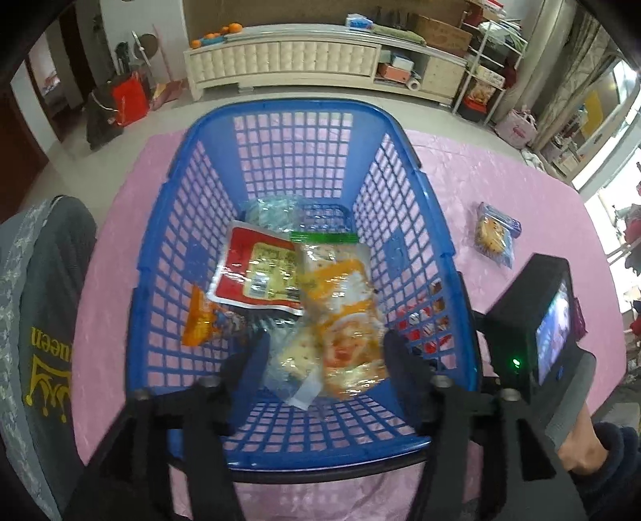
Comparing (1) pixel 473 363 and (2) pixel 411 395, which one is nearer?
(2) pixel 411 395

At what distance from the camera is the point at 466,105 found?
1.141 m

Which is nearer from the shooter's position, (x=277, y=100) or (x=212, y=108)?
(x=277, y=100)

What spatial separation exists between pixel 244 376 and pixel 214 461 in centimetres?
4.2

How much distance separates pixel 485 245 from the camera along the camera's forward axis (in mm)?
279

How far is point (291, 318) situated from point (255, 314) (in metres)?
0.029

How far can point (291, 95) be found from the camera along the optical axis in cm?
113.4

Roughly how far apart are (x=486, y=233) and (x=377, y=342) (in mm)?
244

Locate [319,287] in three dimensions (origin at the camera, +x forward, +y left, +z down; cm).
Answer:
(17.2, 0.3, 1.2)

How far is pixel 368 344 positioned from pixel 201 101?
5.366 ft

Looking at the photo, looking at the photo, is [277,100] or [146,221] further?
[146,221]

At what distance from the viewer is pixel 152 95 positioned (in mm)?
1034

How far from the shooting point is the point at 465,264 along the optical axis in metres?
0.282

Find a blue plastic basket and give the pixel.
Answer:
(176, 224)

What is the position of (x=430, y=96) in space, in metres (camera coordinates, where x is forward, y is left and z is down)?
(1.193, -0.692, -1.133)

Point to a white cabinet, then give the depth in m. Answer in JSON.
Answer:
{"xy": [289, 64], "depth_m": 1.014}

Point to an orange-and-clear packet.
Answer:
(341, 316)

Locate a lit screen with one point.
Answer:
[549,332]

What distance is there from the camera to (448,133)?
112.6 centimetres

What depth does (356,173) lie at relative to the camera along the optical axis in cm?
24.2

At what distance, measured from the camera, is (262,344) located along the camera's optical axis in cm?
10.9

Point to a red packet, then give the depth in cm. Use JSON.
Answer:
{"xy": [256, 273], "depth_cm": 20.2}
